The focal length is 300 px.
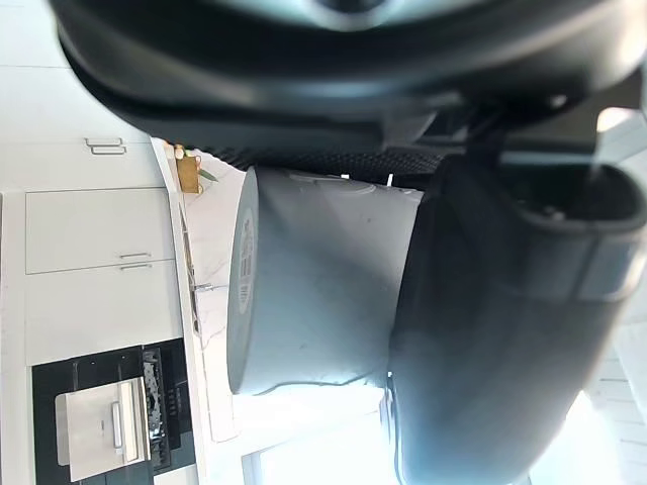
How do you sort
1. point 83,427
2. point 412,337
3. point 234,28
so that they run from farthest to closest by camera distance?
point 83,427, point 412,337, point 234,28

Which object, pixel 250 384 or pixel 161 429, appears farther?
pixel 161 429

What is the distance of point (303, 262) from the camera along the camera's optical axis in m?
0.069

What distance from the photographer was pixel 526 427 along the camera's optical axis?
0.053 metres

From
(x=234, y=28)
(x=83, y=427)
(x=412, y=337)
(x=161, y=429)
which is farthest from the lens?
(x=161, y=429)

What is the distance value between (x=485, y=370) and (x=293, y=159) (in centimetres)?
5.6

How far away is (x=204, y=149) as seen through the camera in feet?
0.204

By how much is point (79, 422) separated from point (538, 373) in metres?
1.463

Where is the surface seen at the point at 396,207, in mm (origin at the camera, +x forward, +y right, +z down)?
(78, 16, -13)

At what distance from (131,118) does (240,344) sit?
0.170 feet

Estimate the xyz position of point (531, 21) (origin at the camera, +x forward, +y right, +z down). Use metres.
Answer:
(0.037, 0.024, -0.029)

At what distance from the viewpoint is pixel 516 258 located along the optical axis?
43 mm

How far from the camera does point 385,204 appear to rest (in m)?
0.078

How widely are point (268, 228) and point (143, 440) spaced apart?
4.568 ft

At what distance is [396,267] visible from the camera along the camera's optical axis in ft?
0.241

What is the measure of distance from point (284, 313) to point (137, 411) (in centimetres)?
137.2

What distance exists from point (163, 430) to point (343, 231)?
171.4cm

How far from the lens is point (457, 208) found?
4.9 centimetres

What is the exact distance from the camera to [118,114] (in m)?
0.052

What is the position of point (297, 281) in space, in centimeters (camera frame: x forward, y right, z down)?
(6.8, -0.9, 0.5)

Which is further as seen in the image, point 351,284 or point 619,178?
point 351,284

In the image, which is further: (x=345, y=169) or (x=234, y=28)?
(x=345, y=169)

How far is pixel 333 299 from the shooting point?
7.0cm
